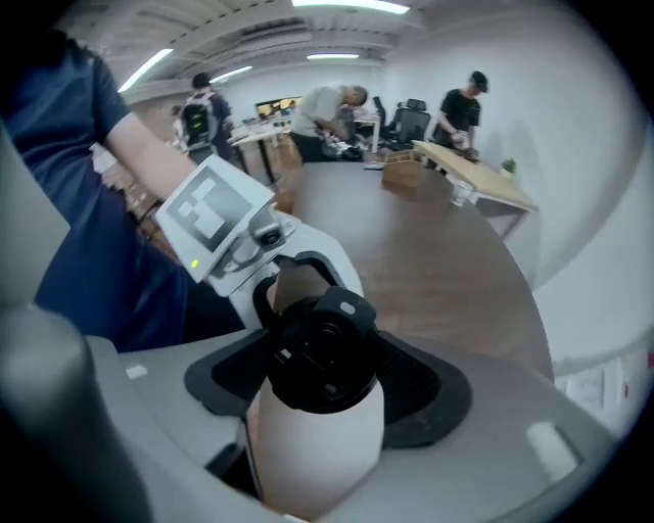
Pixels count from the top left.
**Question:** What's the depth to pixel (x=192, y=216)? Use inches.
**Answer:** 3.7 in

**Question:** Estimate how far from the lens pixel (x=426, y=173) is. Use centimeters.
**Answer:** 67.3 cm

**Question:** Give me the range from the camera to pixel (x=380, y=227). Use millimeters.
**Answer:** 437 mm

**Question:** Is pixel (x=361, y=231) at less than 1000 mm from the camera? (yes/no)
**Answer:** Yes

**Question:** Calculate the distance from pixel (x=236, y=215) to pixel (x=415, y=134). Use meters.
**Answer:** 2.690 m

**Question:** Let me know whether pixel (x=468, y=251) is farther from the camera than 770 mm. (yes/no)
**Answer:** No

